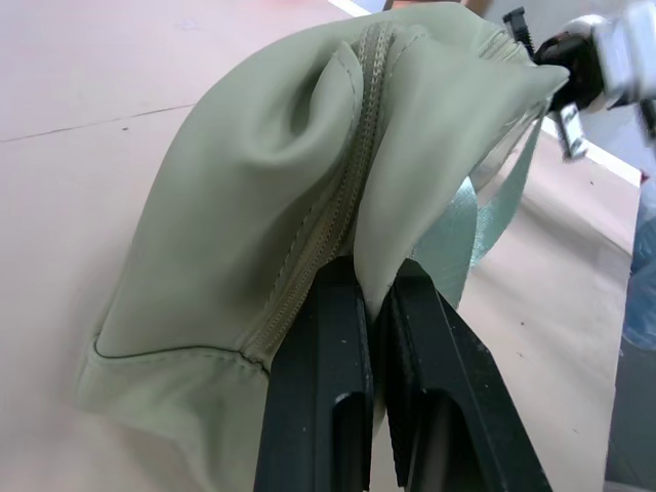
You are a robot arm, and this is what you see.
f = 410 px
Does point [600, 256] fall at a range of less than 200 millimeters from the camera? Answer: No
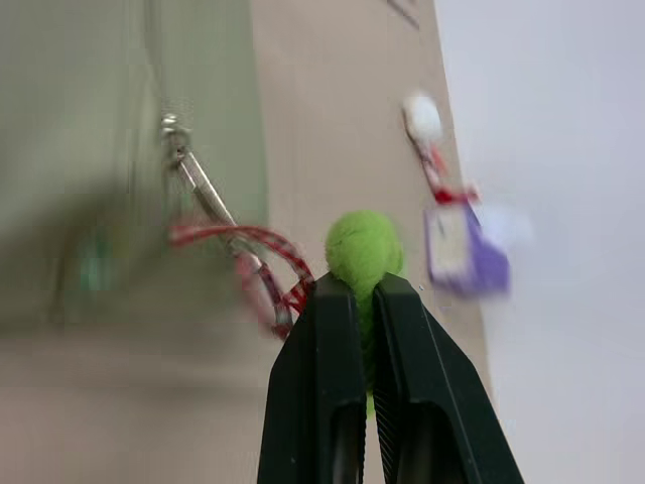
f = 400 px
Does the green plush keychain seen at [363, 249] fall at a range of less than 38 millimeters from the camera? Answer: No
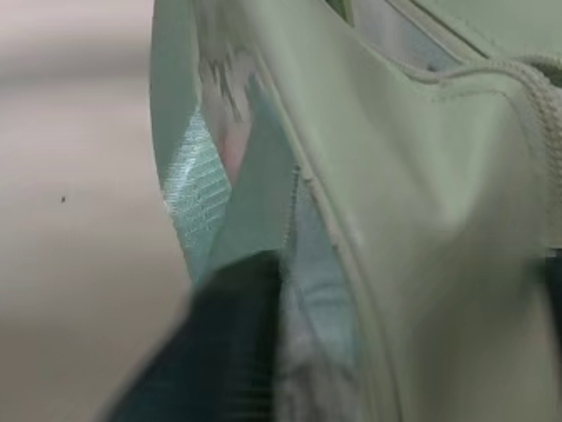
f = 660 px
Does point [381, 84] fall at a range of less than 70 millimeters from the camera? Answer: No
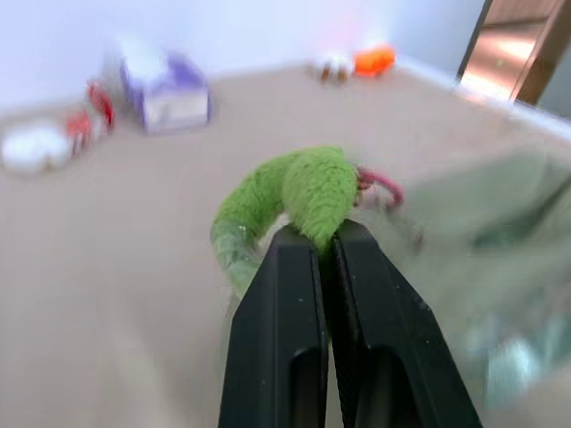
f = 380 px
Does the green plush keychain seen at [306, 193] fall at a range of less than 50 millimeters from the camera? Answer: No
